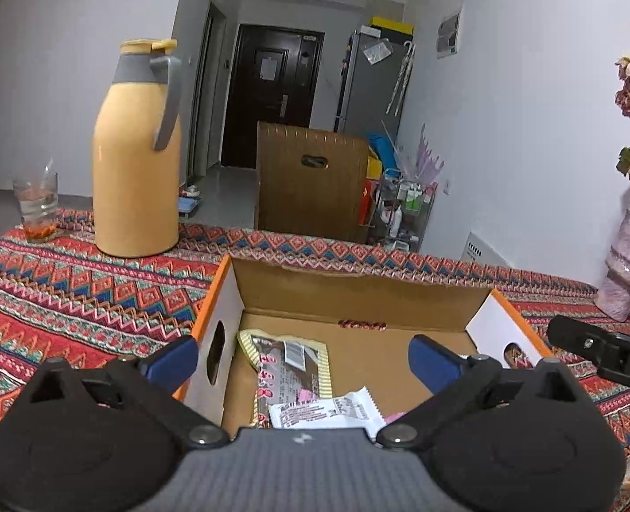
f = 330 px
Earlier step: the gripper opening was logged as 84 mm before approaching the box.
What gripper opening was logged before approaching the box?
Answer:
The logged gripper opening was 84 mm.
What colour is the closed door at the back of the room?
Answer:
The door at the back is dark brown.
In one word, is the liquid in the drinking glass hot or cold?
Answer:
Unknown
Is the yellow thermos jug located at (137, 159) in front of pixel (68, 136), as seen from the camera?
Answer:
Yes
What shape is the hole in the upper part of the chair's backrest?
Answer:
A rounded, elongated oval.
I'd like to know the distance between the yellow thermos jug located at (137, 159) and pixel (64, 95). I need it in millimetres. Reply in plain English.
Answer:
About 2792 mm.
how far away is pixel (207, 259) from the camera in this shot
I need it in millimetres. Reply in plain English.
Answer:
Looks like 462 mm.
